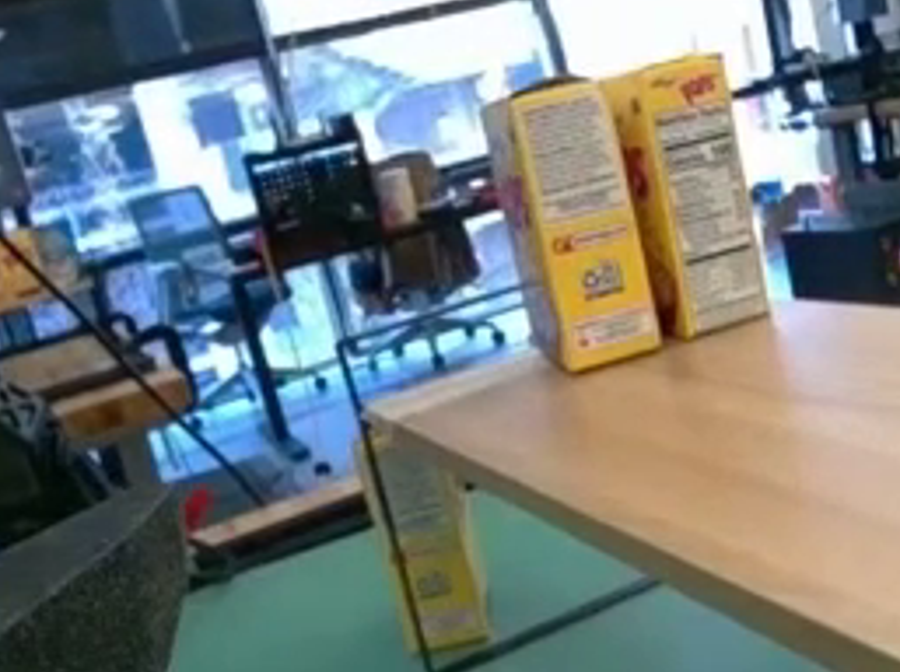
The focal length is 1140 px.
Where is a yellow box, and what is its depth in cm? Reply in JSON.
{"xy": [674, 96], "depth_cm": 50.2}
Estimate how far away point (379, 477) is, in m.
0.589
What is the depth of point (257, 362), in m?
4.869
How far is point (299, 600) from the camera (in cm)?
73.0
